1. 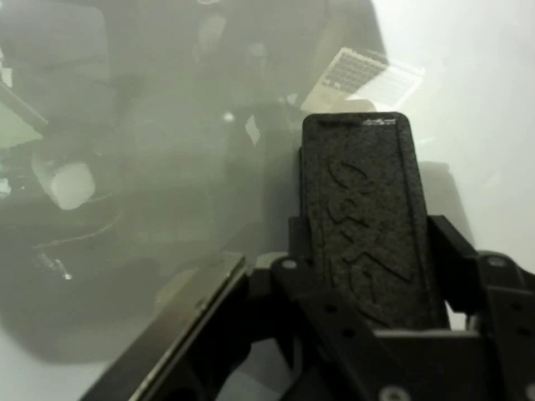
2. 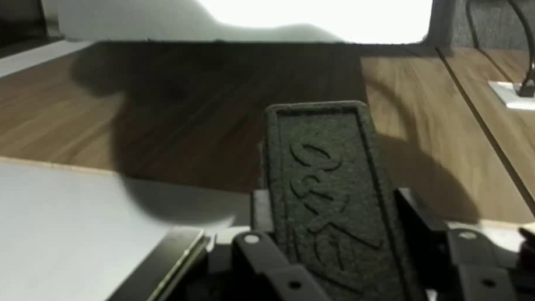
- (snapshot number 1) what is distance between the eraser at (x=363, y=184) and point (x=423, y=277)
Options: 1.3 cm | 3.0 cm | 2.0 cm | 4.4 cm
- 4.4 cm
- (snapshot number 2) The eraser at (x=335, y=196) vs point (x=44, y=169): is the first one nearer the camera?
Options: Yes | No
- Yes
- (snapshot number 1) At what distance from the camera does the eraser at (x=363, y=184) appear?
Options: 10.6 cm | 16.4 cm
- 16.4 cm
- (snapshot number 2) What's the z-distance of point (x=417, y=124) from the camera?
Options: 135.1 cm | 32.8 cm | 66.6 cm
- 66.6 cm
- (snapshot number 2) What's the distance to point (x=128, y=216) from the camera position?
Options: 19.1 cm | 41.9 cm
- 41.9 cm
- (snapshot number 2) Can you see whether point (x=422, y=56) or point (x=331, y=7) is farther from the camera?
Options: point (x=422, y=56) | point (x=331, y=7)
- point (x=422, y=56)
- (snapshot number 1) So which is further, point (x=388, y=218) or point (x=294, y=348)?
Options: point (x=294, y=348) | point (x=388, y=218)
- point (x=388, y=218)
